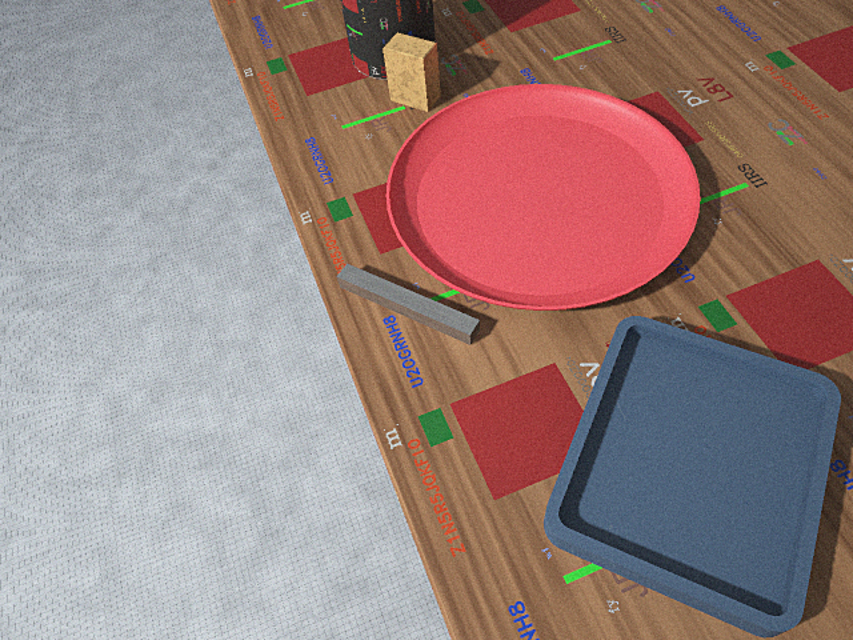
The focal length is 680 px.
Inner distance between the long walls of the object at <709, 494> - 110 millimetres
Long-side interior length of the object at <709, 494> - 131 millimetres
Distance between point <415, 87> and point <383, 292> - 193 millimetres
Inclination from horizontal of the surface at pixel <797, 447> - 0 deg
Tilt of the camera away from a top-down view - 34 deg
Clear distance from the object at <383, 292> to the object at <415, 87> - 170 millimetres
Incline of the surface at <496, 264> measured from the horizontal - 0 deg
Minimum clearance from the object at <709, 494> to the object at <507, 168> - 15 millimetres
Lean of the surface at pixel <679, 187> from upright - 58 deg
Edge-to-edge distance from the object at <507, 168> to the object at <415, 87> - 23 millimetres
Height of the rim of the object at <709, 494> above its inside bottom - 11 millimetres
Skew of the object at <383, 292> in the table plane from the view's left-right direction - 30 deg
